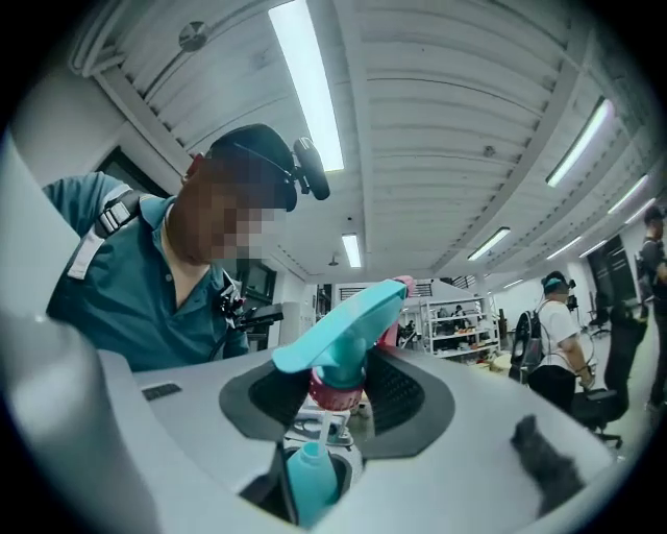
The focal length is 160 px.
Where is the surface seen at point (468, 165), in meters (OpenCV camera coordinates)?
(1.479, -1.158, 1.267)

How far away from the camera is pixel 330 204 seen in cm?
206.1

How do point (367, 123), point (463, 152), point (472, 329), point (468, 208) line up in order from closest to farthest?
point (367, 123), point (463, 152), point (468, 208), point (472, 329)

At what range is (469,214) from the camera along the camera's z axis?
2016mm

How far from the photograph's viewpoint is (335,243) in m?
3.064

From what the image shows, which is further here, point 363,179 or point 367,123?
point 363,179

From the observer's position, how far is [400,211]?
213.1 centimetres

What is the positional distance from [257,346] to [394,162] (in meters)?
3.984

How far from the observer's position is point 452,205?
1.913 m

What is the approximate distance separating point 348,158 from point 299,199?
85.7cm

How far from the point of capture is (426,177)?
5.065 ft

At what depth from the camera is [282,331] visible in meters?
3.116

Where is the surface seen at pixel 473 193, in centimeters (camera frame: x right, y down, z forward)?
(186.5, -101.8, 162.1)

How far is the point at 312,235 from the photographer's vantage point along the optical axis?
276.5cm

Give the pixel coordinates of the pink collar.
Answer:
(337, 388)

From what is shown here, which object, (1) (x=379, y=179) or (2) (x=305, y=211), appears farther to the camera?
(2) (x=305, y=211)

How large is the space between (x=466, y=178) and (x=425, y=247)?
184.2cm

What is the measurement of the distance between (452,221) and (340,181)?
200.2 centimetres
